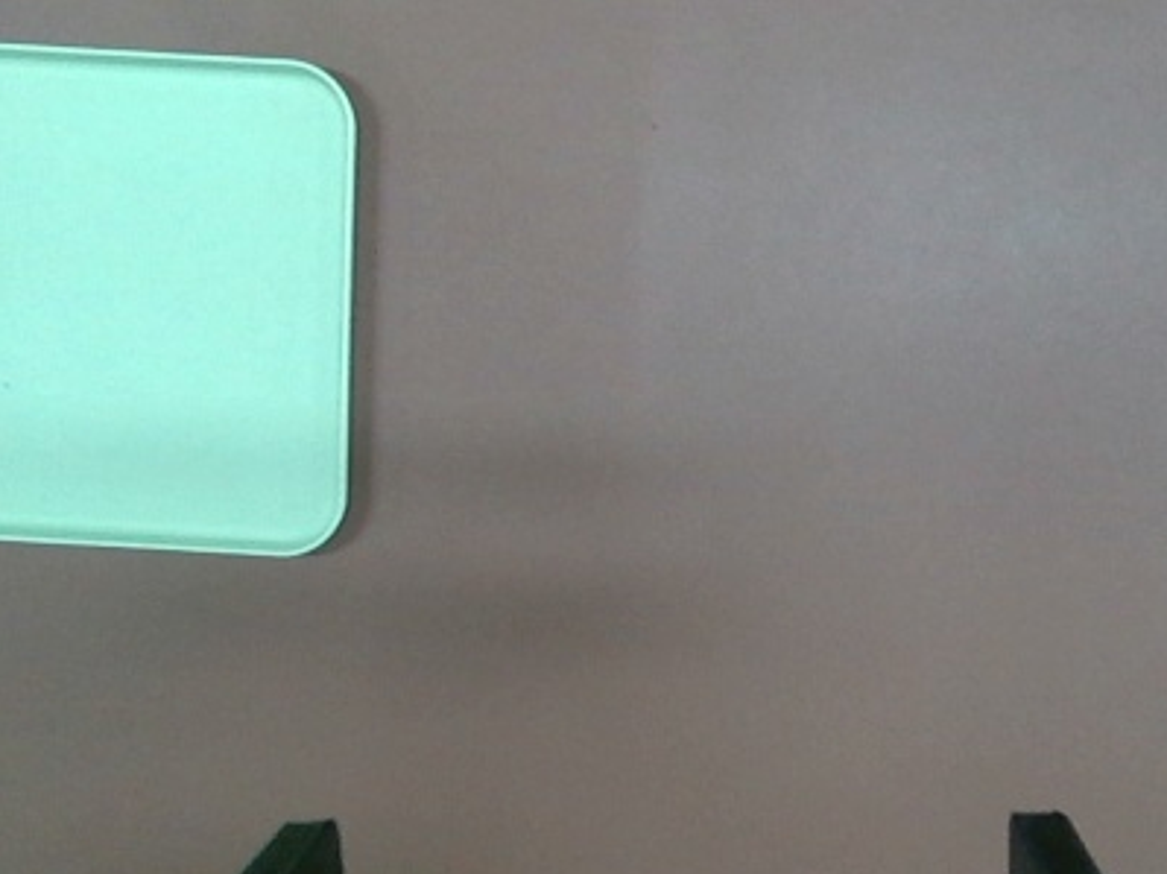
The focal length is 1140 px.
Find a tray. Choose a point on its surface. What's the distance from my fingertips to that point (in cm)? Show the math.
Where the fingertips would meet: at (678, 834), depth ≈ 16.4 cm
Tray: at (80, 249), depth ≈ 60.7 cm
Forward = object depth − fingertip depth = 60.7 − 16.4 = 44.3 cm
Right of the fingertips ≈ -35.3 cm
Down from the fingertips ≈ -15.3 cm
Total distance = √(forward² + right² + down²) = √(44.3² + (-35.3)² + (-15.3)²) = 58.7 cm
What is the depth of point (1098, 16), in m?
0.60
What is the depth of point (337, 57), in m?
0.60
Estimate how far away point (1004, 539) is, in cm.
62.5
